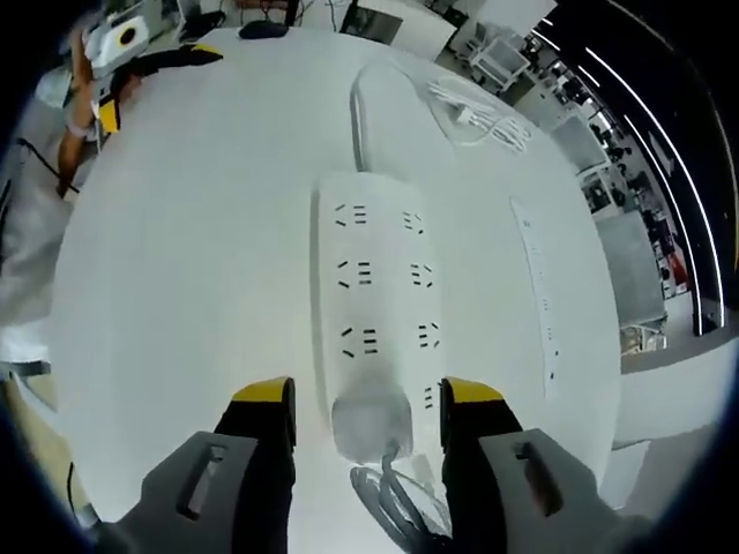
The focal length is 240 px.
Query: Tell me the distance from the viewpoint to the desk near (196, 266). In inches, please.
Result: 5.7 in
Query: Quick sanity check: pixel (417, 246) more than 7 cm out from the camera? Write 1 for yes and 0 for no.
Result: 1
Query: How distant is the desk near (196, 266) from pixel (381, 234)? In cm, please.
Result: 13.7 cm
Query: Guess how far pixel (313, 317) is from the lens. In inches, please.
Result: 6.5 in
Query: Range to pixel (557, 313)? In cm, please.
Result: 28.0 cm
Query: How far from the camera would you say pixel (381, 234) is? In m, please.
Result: 0.169 m
